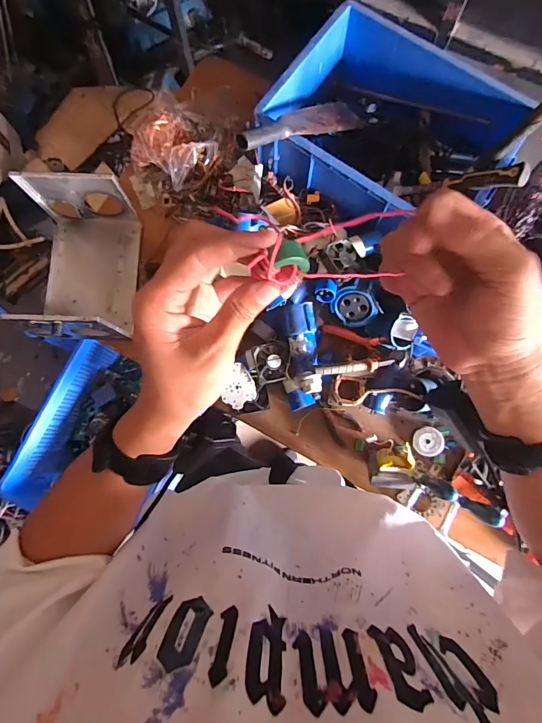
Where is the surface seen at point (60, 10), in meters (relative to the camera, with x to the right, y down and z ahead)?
(-0.909, -1.514, 1.647)

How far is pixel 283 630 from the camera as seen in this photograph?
0.878 feet

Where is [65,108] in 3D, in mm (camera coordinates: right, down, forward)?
(-712, -879, 1325)

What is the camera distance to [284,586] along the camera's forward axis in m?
0.315

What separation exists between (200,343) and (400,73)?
0.987m

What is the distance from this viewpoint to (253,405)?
0.844 meters

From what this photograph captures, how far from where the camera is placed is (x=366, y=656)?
0.241 m

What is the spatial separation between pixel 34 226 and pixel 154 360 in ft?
4.205

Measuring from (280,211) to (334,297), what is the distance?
245 millimetres

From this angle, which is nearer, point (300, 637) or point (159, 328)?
point (159, 328)

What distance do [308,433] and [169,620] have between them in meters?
0.617

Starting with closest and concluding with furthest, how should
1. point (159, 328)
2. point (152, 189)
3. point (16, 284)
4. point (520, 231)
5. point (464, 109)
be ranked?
1. point (159, 328)
2. point (520, 231)
3. point (464, 109)
4. point (152, 189)
5. point (16, 284)

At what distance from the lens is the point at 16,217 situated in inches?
48.47

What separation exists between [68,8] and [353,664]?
95.56 inches

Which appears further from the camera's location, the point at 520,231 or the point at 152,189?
the point at 152,189

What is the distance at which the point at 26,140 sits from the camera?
1.414 meters

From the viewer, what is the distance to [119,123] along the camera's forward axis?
1.314 metres

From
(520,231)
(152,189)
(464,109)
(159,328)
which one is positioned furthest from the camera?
(152,189)

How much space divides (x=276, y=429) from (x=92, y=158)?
1150 millimetres

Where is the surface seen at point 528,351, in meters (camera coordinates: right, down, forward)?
(0.153, -0.006, 0.227)

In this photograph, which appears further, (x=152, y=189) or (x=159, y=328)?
(x=152, y=189)

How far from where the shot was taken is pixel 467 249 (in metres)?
0.207

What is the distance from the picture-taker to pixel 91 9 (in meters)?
1.380
